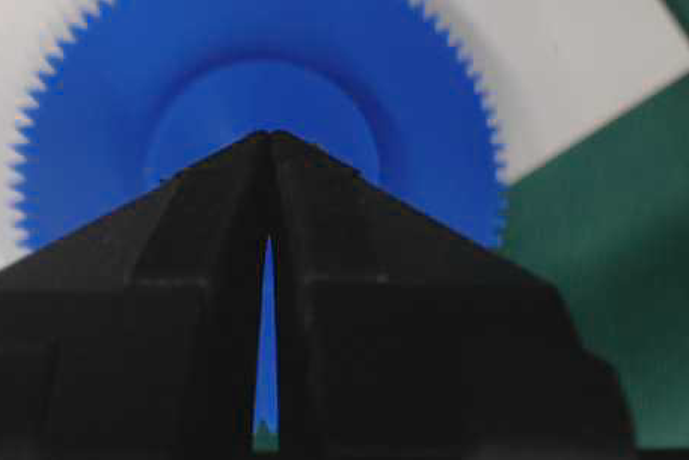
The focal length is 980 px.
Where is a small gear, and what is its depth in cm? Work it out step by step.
Position in the image: (249, 59)
Edges: (32, 97), (480, 91)
Size in the image = √((480 - 32)² + (97 - 91)²) = 448 px
Actual size ≈ 11.7 cm
Depth = focal length × actual size / size in the image = 980 × 11.7 / 448 = 25.6 cm
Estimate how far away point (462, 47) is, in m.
0.255
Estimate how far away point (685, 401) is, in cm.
25.6
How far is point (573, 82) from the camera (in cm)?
26.9
